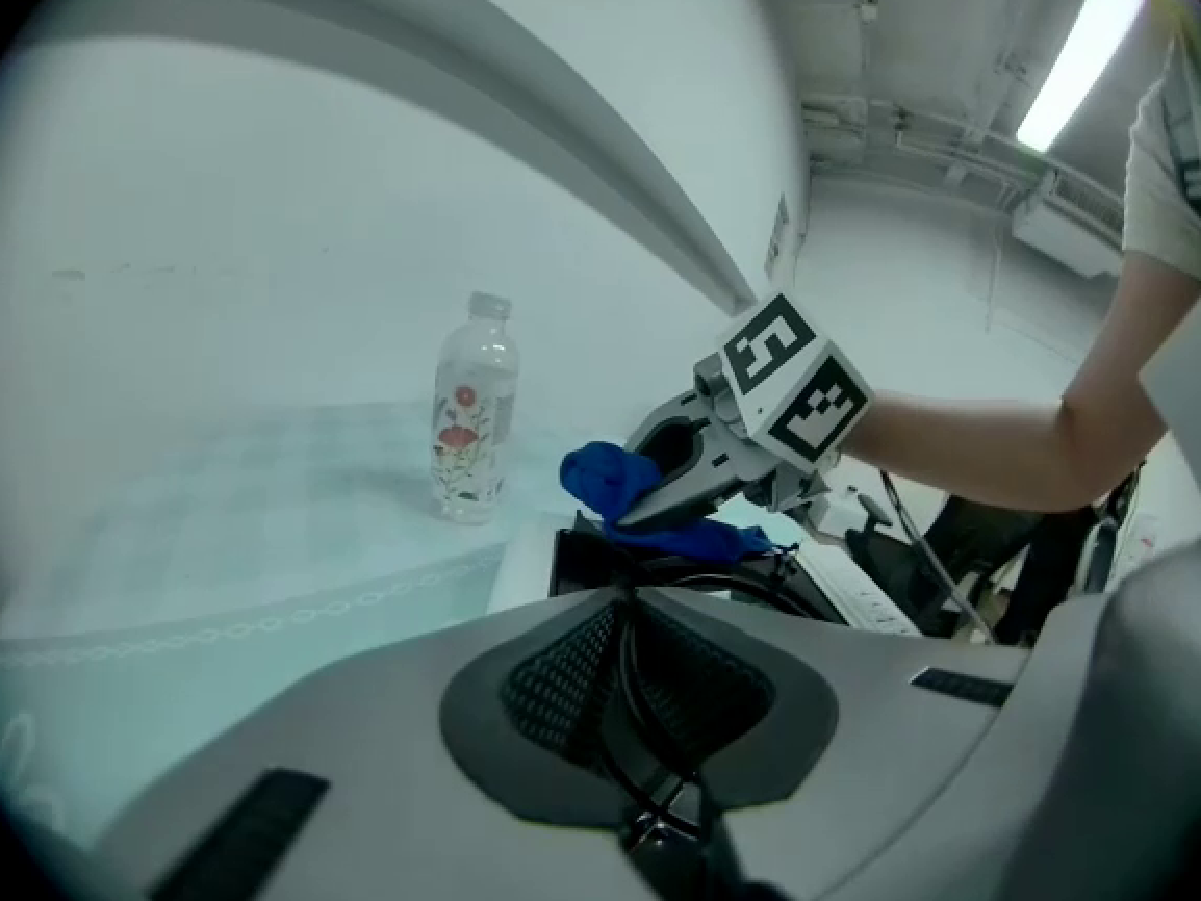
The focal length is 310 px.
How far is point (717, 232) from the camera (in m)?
1.076
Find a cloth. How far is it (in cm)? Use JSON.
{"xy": [606, 477], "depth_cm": 21.2}
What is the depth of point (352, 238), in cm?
38.3
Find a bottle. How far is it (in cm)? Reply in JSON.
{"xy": [477, 367], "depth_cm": 26.1}
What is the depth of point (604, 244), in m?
0.863
